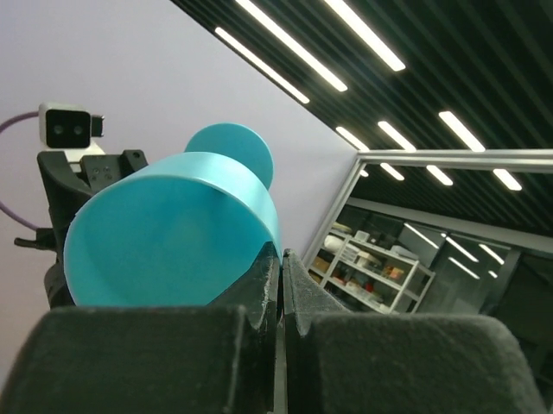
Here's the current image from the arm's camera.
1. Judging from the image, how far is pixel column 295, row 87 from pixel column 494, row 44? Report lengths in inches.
84.3 in
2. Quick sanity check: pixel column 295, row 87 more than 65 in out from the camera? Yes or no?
yes
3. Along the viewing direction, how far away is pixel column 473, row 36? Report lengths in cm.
189.0 cm
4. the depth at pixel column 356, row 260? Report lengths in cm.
503.8 cm
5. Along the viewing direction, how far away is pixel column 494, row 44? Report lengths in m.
1.856 m
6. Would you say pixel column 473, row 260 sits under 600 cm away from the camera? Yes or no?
yes
